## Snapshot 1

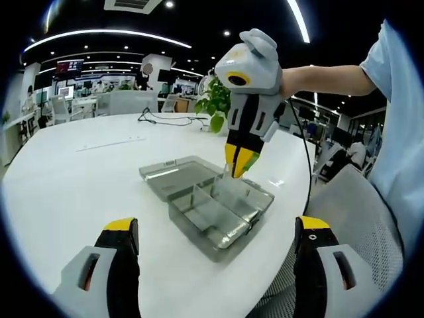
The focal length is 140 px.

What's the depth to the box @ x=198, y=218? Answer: 8.7 inches
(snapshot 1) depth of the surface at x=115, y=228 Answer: 2.7 inches
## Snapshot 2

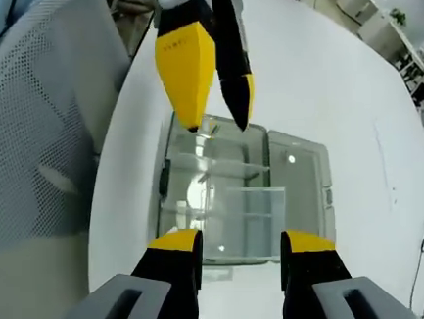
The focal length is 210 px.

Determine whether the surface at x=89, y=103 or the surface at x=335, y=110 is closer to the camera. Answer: The surface at x=89, y=103
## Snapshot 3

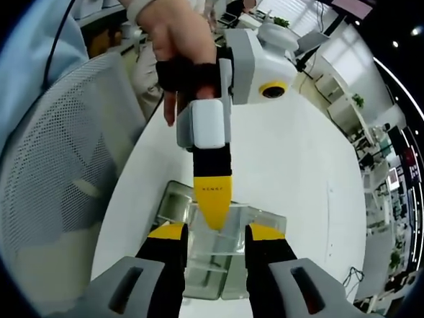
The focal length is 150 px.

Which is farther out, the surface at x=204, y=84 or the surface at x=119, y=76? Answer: The surface at x=119, y=76
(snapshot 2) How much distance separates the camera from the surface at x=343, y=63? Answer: 18.8 inches
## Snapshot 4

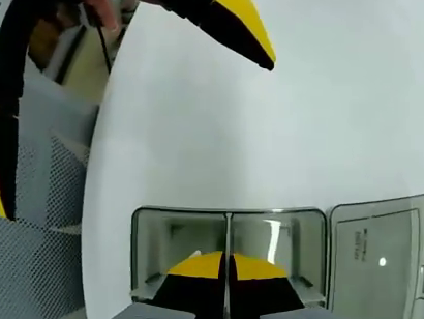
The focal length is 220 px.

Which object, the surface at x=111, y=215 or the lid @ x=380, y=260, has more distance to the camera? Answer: The surface at x=111, y=215
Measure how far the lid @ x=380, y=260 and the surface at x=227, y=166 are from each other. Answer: 5.7 inches
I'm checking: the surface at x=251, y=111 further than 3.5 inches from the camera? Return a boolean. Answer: True
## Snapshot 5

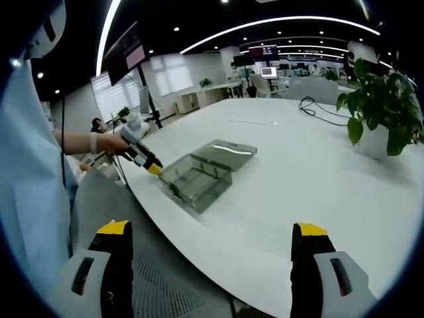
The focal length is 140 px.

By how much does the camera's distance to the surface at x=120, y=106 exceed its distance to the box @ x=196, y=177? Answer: 134.8 inches
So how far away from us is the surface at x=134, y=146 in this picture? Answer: 13.9 inches
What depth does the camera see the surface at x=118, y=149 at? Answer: 13.2 inches
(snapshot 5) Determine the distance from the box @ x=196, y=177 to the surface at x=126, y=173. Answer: 13.3 inches
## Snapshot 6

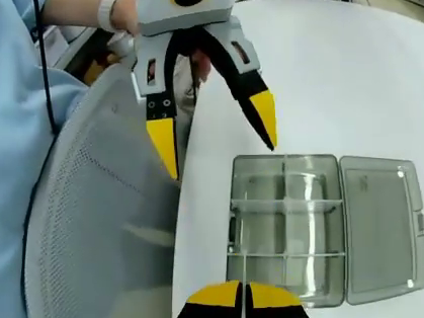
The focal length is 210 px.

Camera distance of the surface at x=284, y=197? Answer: 9.6 inches
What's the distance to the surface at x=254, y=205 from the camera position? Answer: 8.9 inches
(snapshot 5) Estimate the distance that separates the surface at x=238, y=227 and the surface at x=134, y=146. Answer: 13.3 inches
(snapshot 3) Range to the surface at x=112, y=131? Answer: 8.4 inches
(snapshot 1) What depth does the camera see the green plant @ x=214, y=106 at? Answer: 26.4 inches
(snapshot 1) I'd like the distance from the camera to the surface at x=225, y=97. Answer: 26.3 inches
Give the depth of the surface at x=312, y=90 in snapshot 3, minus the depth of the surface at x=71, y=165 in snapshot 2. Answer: 110.5 inches
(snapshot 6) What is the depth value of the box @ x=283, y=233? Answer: 8.9 inches
